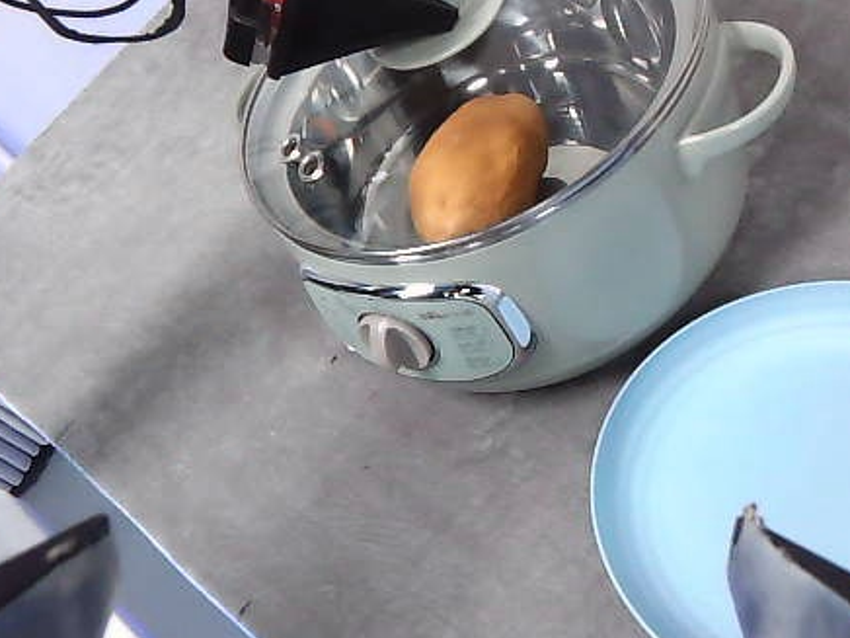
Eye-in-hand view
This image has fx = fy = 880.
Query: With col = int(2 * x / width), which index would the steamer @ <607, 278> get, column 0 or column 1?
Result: column 1
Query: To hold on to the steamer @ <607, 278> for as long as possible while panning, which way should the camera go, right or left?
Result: right
